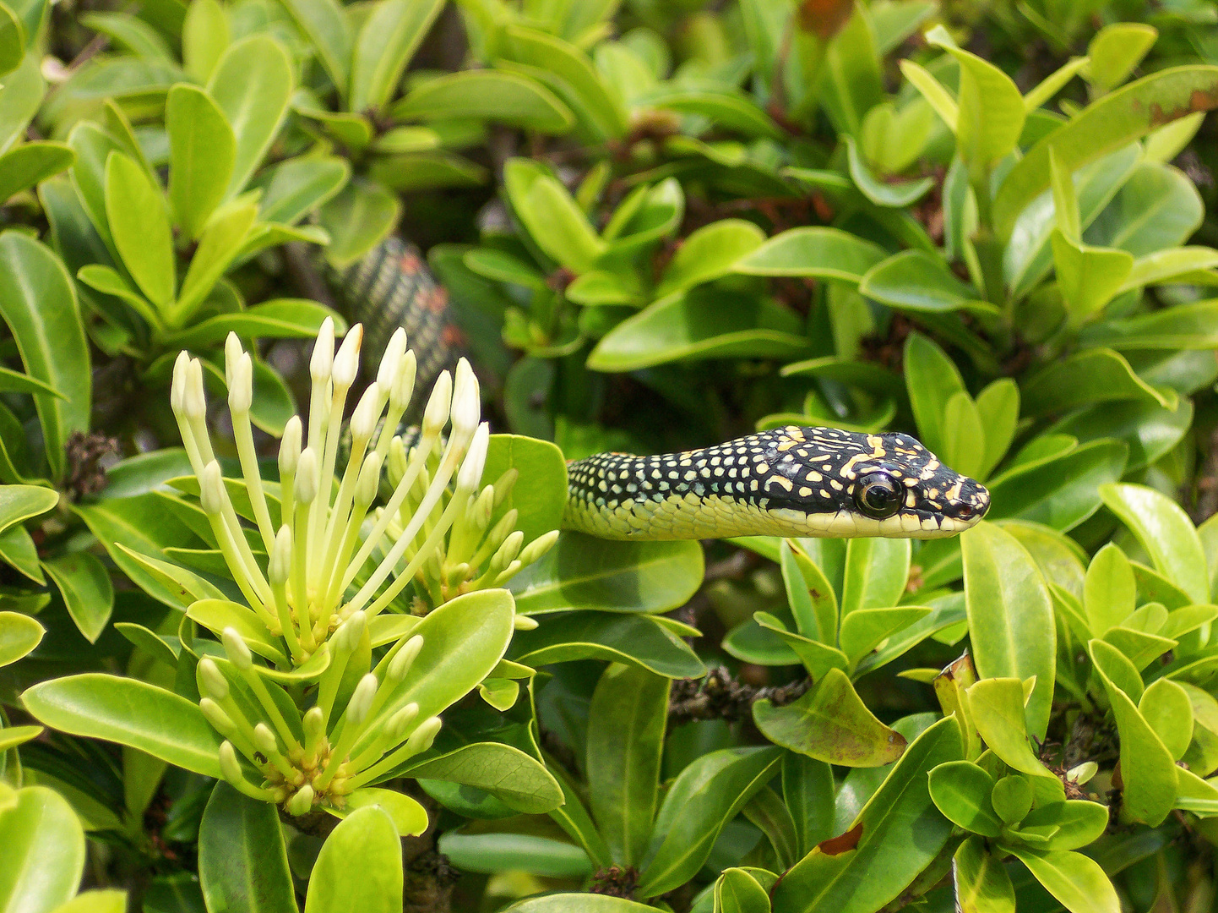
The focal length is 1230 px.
Q1. Which one is closer to the lens, the green leaf at (702, 333) or the flower bud cluster at (316, 734), in this image?
A1. The flower bud cluster

Q2. Of the point at (265, 74) and the glossy green leaf at (1008, 615), which is a longer way from the camera?
A2. The point at (265, 74)

Q3. What's the distance to the point at (636, 478) from the camera position, in m?
A3. 0.180 m

Q4. closest to cam between the point at (561, 696) and the point at (269, 767)?
A4. The point at (269, 767)

Q5. need distance the green leaf at (702, 333) to the glossy green leaf at (1008, 615)
(in m)
A5. 0.081 m

Q6. what is distance between the point at (636, 478) and the flower bud cluster at (316, 734)
(in m)
A6. 0.060 m

